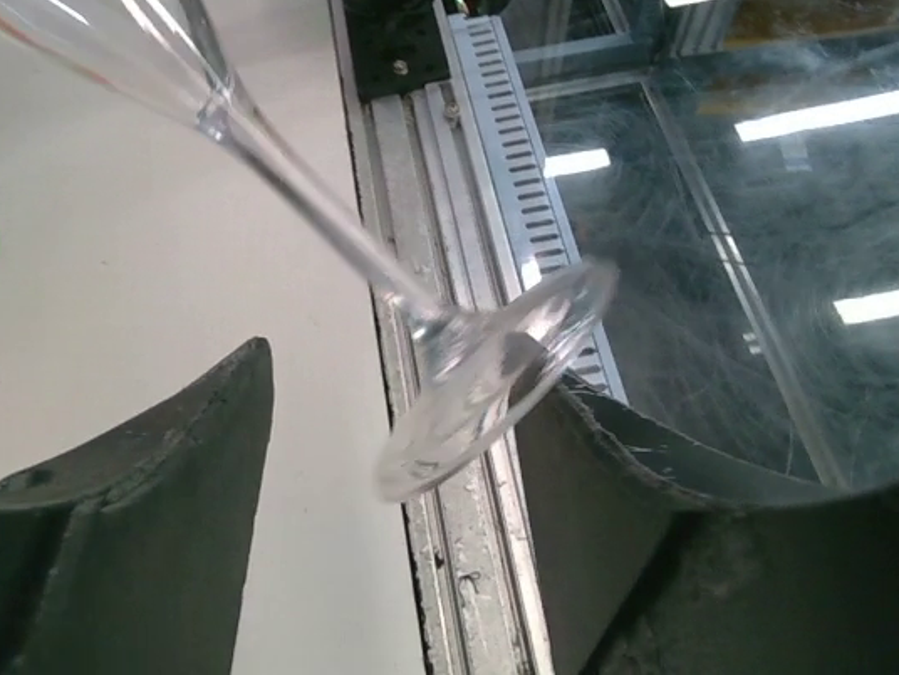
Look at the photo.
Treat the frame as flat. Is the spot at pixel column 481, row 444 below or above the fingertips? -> below
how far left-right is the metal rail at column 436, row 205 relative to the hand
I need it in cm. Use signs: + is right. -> 2.9
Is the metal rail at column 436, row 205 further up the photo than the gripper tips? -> yes
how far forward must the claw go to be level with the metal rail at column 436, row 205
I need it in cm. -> 23.0
